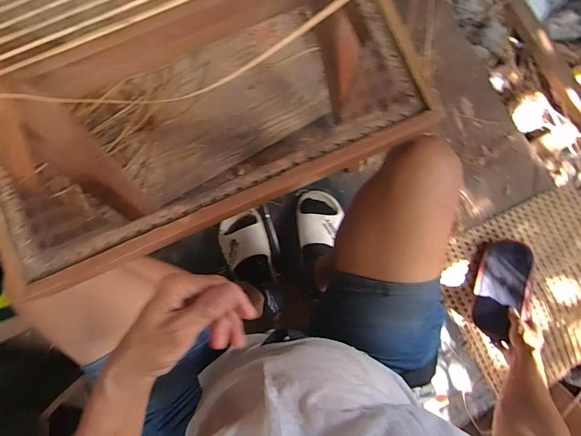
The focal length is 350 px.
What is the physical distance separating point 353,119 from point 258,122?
0.487 m

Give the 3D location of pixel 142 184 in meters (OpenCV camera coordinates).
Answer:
(-0.338, -0.076, 0.825)

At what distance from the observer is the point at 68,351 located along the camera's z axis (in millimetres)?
461

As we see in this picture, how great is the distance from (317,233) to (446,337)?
0.416 metres

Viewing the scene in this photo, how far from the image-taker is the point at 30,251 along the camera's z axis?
38.2 cm

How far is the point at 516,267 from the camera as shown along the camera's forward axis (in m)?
0.762

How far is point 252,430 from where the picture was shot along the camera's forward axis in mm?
324

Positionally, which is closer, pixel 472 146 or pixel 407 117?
pixel 407 117

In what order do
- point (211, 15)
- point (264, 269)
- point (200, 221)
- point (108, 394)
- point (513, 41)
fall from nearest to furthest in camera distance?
point (108, 394)
point (200, 221)
point (211, 15)
point (264, 269)
point (513, 41)

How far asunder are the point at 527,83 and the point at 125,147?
1121 mm

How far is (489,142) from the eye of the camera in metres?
0.833

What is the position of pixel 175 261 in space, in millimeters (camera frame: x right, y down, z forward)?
(-268, 102, 836)

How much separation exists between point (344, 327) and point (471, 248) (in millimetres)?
500

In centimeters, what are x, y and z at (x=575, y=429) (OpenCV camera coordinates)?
(68.0, 50.4, 80.9)

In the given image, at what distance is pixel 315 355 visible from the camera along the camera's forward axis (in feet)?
1.370

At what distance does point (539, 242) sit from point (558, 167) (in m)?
0.370

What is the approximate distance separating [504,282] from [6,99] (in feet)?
3.045

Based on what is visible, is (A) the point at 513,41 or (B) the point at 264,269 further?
(A) the point at 513,41

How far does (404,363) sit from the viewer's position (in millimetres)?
483

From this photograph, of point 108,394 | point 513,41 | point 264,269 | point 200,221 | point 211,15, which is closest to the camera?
point 108,394

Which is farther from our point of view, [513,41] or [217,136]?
[513,41]

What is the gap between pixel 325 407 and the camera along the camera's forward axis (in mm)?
349

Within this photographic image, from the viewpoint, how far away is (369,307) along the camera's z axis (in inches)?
18.49
